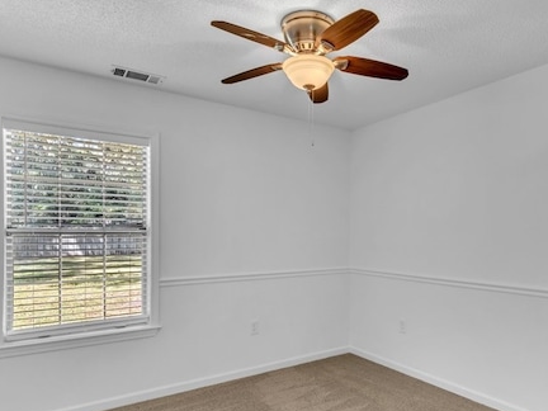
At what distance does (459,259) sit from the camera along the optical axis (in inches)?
126

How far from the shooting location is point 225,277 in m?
3.72

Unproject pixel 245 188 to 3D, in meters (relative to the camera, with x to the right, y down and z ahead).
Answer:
(-0.25, -0.16, 3.86)

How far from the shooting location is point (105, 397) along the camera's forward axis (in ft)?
10.4

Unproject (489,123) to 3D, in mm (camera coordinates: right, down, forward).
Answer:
(1697, -648, 3006)

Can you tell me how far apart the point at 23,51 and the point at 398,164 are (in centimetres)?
305

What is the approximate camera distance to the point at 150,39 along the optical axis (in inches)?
103

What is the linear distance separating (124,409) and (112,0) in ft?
9.06

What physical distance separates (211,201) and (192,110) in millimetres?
791

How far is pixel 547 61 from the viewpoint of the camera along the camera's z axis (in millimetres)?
2562

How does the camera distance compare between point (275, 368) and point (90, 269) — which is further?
point (275, 368)

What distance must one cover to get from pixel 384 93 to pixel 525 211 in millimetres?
1439

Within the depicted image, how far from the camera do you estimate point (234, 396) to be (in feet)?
10.8

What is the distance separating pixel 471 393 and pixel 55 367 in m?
3.12

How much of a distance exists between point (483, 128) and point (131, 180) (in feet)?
9.32

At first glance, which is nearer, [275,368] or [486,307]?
[486,307]

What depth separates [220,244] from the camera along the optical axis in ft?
12.2

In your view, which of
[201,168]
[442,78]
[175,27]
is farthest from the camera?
[201,168]

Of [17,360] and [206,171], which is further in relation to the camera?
[206,171]

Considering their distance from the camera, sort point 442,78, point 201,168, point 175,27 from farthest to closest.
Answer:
point 201,168, point 442,78, point 175,27

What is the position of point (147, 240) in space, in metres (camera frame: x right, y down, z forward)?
(-1.01, 0.29, 3.43)

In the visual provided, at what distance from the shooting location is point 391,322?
3.85 m

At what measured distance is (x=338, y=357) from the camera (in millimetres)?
4201
